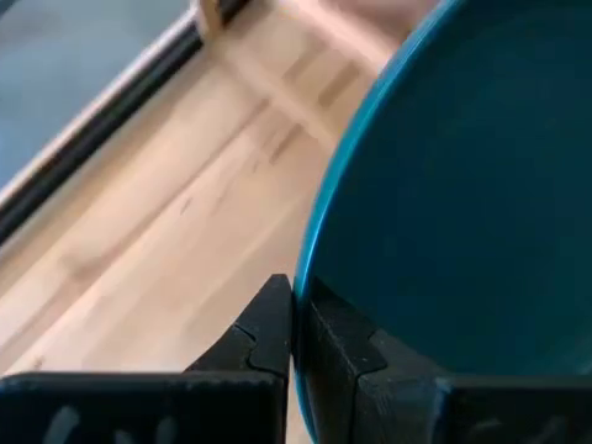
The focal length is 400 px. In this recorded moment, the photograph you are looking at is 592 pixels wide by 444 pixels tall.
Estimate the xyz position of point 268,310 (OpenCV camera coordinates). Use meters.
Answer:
(-0.006, 0.018, 0.082)

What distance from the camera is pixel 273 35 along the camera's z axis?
0.41 metres

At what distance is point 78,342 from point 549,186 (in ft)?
1.21

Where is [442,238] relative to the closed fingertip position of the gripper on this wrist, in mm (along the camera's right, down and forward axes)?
(43, -15, 14)

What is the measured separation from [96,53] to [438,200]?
1.60 metres

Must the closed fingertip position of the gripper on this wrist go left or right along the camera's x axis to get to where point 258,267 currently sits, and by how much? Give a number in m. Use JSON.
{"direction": "left", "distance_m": 0.035}

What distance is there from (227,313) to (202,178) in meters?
0.13

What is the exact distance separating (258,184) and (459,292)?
263 mm

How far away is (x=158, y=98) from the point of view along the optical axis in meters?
0.39

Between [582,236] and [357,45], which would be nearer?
[582,236]

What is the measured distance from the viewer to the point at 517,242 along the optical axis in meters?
0.14

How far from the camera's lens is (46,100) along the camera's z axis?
134.8cm

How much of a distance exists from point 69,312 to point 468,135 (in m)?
0.36

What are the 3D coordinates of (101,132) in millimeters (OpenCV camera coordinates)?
(-191, -88, 376)

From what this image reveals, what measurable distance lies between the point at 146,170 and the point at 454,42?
1.091 feet

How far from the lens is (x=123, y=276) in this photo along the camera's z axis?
13.99 inches

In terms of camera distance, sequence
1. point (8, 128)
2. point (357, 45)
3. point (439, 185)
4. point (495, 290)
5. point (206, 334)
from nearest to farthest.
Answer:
point (439, 185)
point (495, 290)
point (357, 45)
point (206, 334)
point (8, 128)

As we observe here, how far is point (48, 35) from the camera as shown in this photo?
140.9cm

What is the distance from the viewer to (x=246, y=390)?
0.04 m

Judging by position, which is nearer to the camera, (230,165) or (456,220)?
(456,220)

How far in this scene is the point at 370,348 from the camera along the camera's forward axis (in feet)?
0.22

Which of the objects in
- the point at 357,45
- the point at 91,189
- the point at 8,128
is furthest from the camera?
the point at 8,128

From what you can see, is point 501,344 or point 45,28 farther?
point 45,28

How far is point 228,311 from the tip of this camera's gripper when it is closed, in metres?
0.25

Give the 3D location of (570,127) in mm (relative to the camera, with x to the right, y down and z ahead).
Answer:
(82, -28, 126)

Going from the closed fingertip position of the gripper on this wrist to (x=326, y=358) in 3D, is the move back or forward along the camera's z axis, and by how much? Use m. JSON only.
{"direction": "back", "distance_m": 0.035}

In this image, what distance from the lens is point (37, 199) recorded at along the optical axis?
1.197 ft
